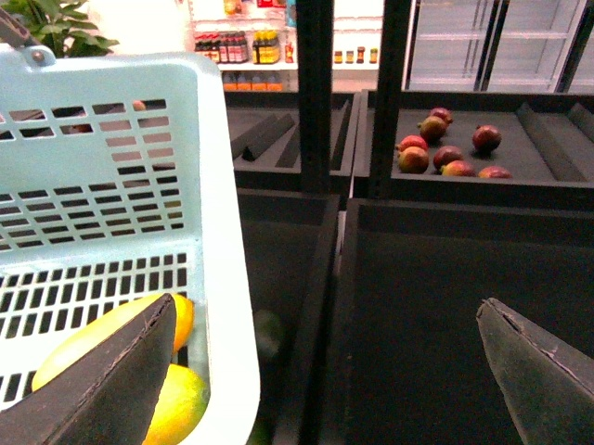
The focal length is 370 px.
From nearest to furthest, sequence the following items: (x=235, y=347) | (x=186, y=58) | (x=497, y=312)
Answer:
(x=497, y=312)
(x=235, y=347)
(x=186, y=58)

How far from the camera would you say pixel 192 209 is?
368 millimetres

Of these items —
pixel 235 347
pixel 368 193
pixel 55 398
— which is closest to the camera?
pixel 55 398

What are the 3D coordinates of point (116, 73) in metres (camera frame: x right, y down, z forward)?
(-0.136, -0.115, 0.275)

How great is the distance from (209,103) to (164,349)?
0.189 m

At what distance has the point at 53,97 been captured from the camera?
0.276 m

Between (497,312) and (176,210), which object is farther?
(176,210)

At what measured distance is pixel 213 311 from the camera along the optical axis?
0.156 metres

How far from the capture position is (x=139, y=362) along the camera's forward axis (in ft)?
0.263

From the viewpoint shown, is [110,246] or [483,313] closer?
[483,313]

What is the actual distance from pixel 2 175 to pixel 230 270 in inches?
10.33

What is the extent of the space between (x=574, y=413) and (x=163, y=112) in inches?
12.10

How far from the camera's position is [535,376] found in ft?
0.260

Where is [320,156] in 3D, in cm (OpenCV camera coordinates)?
(4.3, -13.2, 68.8)

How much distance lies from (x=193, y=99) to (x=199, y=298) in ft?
0.582

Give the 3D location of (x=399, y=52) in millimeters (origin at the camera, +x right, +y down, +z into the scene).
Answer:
(165, -282, 592)

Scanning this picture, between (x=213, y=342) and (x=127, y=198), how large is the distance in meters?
0.246

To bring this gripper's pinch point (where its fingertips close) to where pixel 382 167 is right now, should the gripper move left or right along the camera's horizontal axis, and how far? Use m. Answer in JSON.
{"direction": "right", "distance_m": 0.163}

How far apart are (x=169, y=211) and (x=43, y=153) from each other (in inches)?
4.51

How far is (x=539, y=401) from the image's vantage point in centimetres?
7.9

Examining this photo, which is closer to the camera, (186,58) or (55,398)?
(55,398)

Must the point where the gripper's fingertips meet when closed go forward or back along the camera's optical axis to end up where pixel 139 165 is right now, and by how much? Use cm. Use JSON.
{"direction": "forward", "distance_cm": 23.3}

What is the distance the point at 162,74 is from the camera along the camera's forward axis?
0.281 m

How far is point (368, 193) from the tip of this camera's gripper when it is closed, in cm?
70.1

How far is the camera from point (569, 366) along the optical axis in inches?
2.87

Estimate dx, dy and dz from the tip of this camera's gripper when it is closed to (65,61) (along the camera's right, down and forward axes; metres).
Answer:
(-0.180, -0.145, 0.171)

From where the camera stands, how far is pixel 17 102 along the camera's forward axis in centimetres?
27.1
